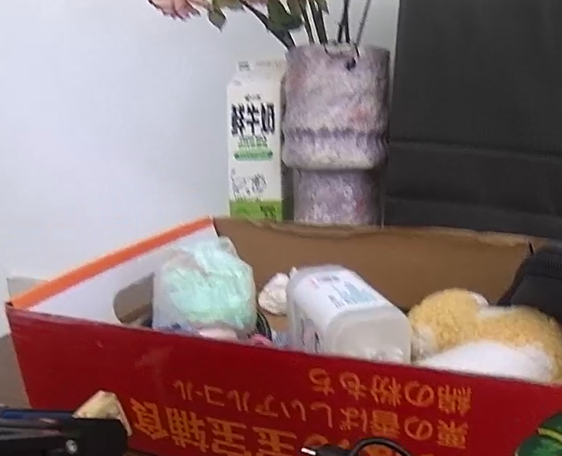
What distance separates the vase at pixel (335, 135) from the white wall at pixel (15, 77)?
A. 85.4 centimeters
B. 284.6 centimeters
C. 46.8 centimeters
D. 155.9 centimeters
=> A. 85.4 centimeters
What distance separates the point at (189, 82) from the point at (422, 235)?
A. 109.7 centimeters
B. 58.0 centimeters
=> B. 58.0 centimeters
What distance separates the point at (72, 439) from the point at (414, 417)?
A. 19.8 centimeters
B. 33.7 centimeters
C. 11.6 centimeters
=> C. 11.6 centimeters
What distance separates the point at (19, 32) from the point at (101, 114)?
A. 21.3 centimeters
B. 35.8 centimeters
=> B. 35.8 centimeters
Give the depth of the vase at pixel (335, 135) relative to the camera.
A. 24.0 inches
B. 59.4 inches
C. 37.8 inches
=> A. 24.0 inches
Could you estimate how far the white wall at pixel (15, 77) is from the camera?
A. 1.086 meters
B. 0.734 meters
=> A. 1.086 meters
